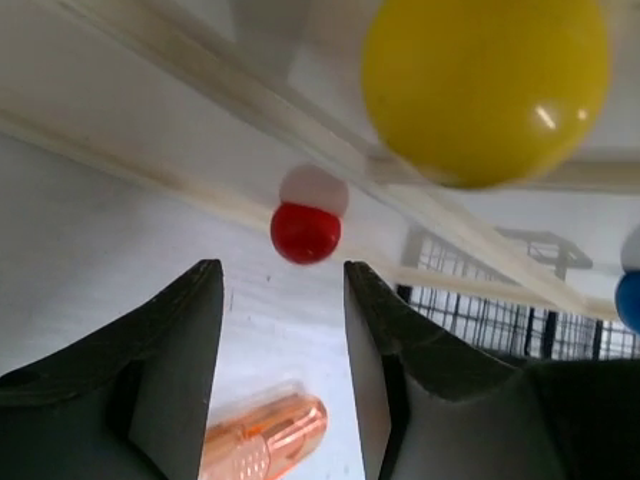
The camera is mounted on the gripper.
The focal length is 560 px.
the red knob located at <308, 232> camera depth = 6 inches
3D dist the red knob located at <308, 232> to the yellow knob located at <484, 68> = 4 inches
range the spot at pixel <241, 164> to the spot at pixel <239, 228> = 3 inches
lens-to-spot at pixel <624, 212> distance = 4 inches
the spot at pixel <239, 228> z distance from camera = 7 inches
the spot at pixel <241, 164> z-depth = 5 inches
